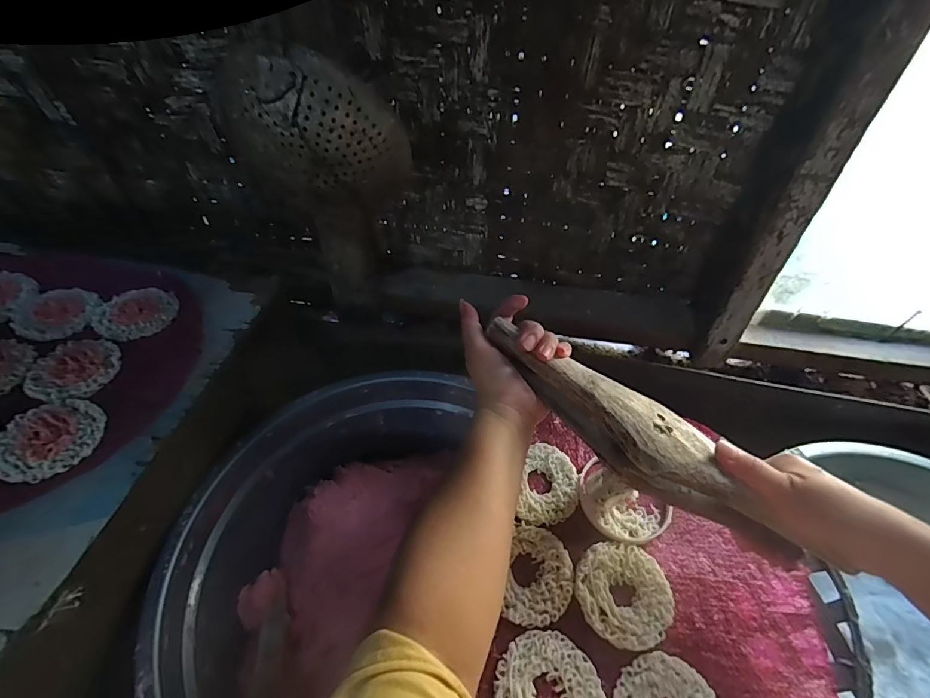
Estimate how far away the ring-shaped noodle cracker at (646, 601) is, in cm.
37.7
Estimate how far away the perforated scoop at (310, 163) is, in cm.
48.4
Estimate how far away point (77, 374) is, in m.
0.437
